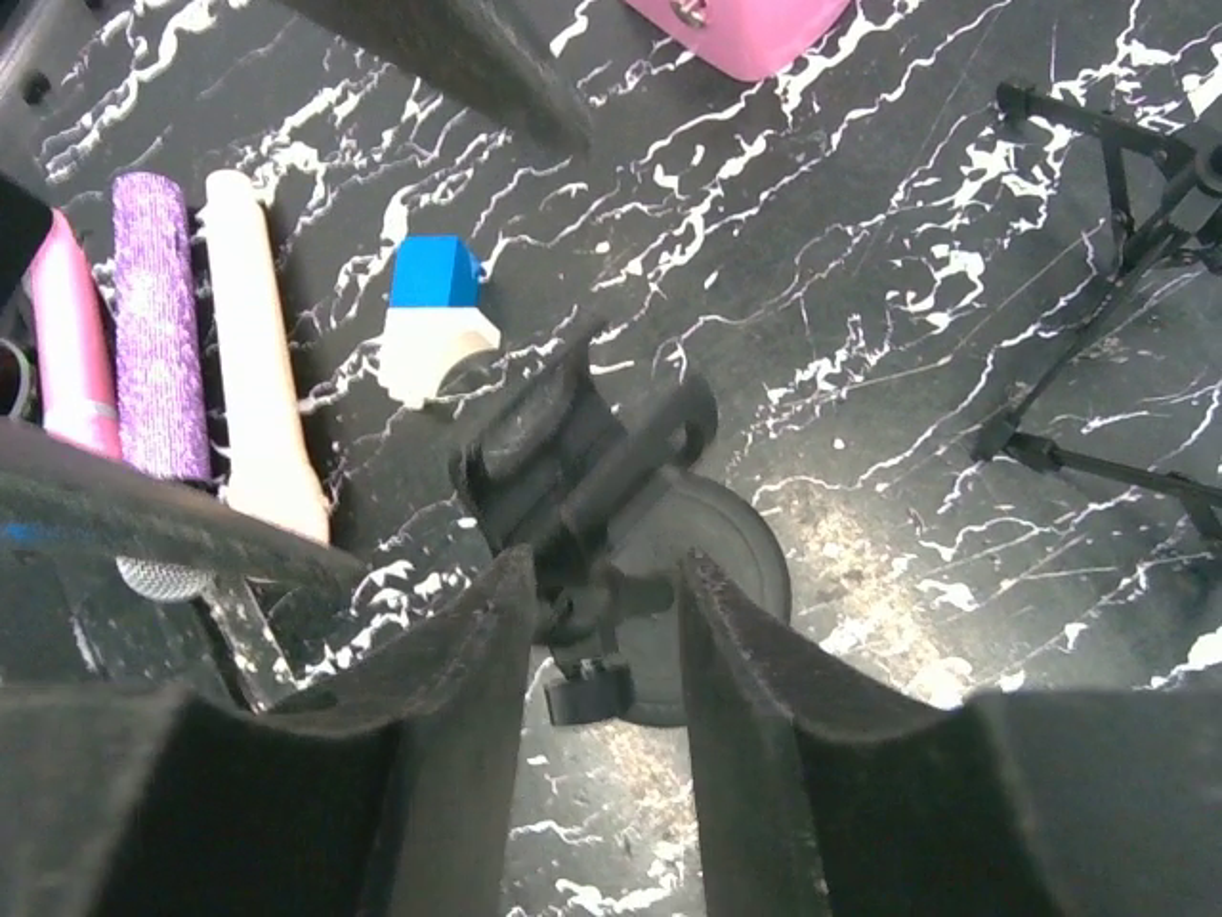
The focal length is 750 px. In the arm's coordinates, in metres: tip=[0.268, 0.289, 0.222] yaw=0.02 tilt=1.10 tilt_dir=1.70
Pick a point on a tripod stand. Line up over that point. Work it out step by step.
Tripod stand: pixel (1180, 234)
Spot straight below the gripper: (704, 606)
Gap right in the image ≈ 0.176 m
Gap up in the image ≈ 0.121 m
Image right, in the arm's axes = (cos(yaw), sin(yaw)) = (cos(0.02), sin(0.02)) = (1.000, 0.020)
Image up, in the arm's axes = (-sin(yaw), cos(yaw)) = (-0.020, 1.000)
Move = gap right × image right + gap up × image up = 0.176 × (1.000, 0.020) + 0.121 × (-0.020, 1.000) = (0.174, 0.125) m
Target = tip + move = (0.268, 0.289) + (0.174, 0.125) = (0.442, 0.414) m
Length of the move = √(0.174² + 0.125²) = 0.214 m
Lined up before moving (within 0.02 m)? 0.214 ≥ 0.02, so no
